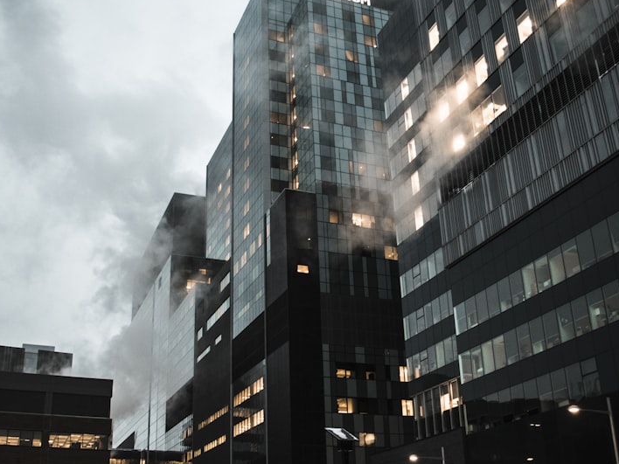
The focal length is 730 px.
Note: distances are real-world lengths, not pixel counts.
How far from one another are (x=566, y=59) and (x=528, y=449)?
2616 centimetres

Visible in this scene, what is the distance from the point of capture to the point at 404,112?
75.5m

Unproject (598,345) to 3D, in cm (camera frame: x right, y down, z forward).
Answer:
(1722, 677, 4365)

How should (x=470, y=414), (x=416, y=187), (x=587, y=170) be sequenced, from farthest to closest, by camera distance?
(x=416, y=187), (x=470, y=414), (x=587, y=170)

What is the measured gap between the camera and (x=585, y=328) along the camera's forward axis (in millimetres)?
44904

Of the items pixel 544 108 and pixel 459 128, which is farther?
pixel 459 128

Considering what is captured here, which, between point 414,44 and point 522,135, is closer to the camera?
point 522,135

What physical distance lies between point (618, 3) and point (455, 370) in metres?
32.4

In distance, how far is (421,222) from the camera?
71246 mm

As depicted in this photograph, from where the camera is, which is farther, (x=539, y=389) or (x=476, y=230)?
(x=476, y=230)

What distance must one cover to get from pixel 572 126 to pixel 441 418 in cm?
2888

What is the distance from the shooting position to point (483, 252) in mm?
56581

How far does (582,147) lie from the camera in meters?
46.4

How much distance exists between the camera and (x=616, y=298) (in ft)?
140

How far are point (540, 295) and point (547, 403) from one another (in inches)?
279

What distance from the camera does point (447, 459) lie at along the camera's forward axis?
5886 cm

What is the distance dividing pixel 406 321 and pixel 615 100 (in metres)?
34.8

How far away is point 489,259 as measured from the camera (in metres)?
55.9

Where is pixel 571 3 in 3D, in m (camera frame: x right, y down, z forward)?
(17.50, -15.23, 49.20)

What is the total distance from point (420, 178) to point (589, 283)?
2786 centimetres

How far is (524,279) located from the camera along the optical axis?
168 ft

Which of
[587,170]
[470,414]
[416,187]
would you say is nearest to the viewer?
[587,170]

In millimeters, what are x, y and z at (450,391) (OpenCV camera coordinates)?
(12221, 13835, 63174)
